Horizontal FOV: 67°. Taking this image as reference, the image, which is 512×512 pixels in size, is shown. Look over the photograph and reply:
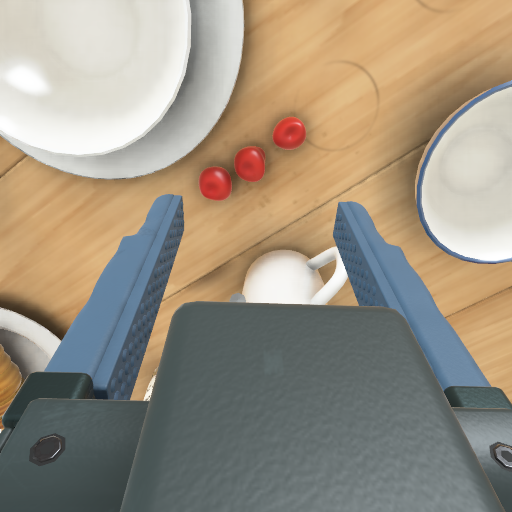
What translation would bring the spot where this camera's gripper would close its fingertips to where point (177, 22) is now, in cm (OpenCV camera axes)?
(-5.3, -13.4, 8.1)

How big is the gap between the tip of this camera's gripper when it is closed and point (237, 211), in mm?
193

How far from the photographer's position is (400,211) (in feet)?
1.169

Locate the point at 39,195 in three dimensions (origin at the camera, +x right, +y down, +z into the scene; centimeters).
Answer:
(-19.9, -5.6, 35.3)

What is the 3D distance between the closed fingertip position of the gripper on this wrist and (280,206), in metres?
0.191

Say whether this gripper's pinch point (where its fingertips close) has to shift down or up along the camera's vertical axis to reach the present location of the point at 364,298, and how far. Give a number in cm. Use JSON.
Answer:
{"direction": "down", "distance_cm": 3.1}

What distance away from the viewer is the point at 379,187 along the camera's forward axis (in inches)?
13.62

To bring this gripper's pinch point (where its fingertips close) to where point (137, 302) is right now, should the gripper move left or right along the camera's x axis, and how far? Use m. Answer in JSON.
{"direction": "left", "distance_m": 0.033}

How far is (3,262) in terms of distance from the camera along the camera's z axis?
385mm

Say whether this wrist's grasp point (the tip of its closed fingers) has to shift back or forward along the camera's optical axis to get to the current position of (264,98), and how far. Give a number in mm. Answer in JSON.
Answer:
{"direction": "forward", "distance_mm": 145}

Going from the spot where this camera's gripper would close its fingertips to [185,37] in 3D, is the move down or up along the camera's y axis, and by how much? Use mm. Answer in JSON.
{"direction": "up", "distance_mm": 116}

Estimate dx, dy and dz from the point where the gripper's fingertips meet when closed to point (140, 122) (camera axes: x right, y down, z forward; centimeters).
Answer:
(-8.4, -7.7, 10.4)

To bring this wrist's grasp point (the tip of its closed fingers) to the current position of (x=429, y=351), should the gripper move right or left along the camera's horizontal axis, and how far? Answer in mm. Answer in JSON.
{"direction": "right", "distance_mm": 39}

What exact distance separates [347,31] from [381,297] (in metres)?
0.260

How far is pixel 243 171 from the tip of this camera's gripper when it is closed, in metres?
0.159

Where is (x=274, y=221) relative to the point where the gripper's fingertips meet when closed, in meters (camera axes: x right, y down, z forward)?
(0.016, -0.015, 0.194)

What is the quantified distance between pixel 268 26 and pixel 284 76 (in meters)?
0.037

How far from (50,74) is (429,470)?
34.6 cm

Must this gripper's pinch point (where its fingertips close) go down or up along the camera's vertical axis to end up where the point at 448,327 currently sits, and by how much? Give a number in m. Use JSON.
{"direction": "down", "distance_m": 0.036}

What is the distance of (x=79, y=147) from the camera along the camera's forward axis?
0.271 metres
